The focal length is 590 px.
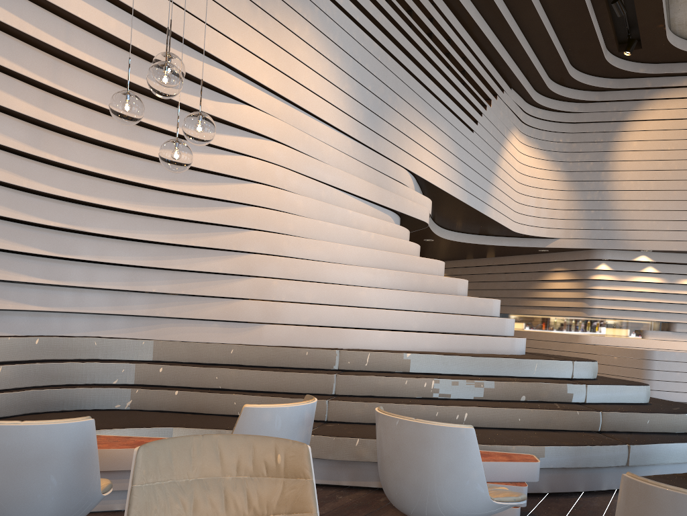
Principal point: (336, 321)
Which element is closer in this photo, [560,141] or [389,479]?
[389,479]

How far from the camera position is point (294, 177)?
16.0 feet

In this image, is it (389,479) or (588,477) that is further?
(588,477)

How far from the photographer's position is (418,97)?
6.85 meters

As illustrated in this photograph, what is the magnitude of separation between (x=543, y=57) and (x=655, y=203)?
3.37 metres

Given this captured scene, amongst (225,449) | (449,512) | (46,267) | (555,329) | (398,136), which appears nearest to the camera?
(225,449)

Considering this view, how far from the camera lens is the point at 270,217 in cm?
466

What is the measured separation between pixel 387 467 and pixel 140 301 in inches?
101

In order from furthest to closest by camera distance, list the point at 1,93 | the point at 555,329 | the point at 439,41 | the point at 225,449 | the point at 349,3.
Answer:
the point at 555,329 → the point at 439,41 → the point at 349,3 → the point at 1,93 → the point at 225,449

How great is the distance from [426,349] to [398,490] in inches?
103

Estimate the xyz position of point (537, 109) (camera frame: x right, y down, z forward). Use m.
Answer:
(3.69, -3.91, 10.89)

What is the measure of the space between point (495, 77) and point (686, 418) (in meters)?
6.40

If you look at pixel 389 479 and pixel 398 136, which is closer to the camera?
pixel 389 479

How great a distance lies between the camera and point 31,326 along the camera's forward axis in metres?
4.01

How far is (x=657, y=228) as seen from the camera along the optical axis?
10.6 meters

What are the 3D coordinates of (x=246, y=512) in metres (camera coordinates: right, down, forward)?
(-0.29, 0.62, 1.92)

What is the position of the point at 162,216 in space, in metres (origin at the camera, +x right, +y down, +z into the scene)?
(-1.26, -0.76, 4.27)

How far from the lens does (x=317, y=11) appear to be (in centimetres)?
502

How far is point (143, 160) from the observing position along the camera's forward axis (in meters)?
4.00

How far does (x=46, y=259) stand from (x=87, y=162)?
0.70 metres

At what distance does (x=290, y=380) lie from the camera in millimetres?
4534

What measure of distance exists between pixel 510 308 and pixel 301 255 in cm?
946

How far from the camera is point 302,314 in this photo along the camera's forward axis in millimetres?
4781
